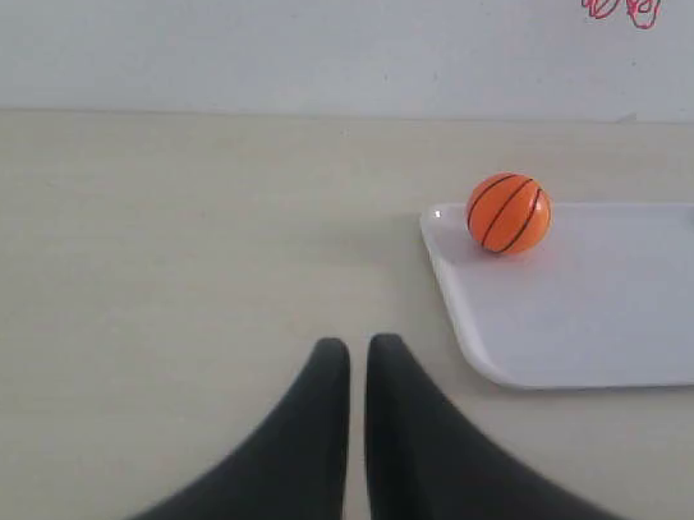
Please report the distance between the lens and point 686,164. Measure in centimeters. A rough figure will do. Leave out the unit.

60

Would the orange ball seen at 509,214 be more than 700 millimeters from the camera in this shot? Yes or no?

No.

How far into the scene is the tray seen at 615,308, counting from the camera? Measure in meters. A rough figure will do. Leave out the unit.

0.42

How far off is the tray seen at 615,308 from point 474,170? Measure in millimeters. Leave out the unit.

206

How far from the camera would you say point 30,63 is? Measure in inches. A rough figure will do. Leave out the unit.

24

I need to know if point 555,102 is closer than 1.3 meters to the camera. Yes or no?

Yes.

